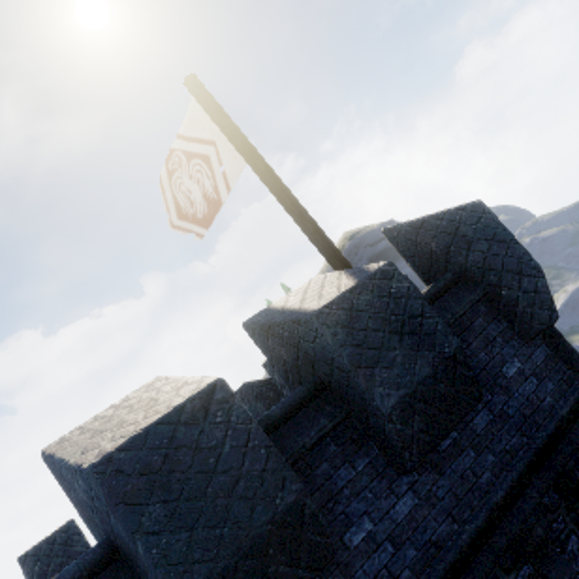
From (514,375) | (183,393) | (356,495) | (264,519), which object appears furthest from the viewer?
(514,375)

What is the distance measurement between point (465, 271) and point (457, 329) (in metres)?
0.91

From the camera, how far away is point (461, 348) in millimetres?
6517

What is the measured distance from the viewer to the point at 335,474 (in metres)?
5.81

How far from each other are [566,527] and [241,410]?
14.9 ft

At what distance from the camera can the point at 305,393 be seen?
6113 millimetres

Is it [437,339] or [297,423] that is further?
[437,339]

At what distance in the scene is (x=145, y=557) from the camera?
439 centimetres

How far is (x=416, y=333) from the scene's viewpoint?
6.33m

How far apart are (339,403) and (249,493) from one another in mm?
1591

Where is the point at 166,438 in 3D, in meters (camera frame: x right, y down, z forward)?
(-0.98, 1.21, 4.83)

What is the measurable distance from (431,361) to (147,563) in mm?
3335

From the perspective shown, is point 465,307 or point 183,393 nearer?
point 183,393

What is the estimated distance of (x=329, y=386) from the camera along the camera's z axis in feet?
20.4

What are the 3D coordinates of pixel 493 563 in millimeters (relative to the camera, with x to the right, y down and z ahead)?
(2044, 2759, 6112)

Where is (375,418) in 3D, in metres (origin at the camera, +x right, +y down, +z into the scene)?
(0.83, 1.27, 5.92)

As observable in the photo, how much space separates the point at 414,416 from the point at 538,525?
2.08 m

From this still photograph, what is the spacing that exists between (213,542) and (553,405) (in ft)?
15.4

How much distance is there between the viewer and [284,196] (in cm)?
875

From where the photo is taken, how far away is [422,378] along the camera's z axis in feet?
20.0

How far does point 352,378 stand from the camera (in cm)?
590

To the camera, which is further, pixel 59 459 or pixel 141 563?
pixel 59 459

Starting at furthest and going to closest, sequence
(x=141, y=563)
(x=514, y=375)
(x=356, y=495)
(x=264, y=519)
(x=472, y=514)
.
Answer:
(x=514, y=375), (x=472, y=514), (x=356, y=495), (x=264, y=519), (x=141, y=563)
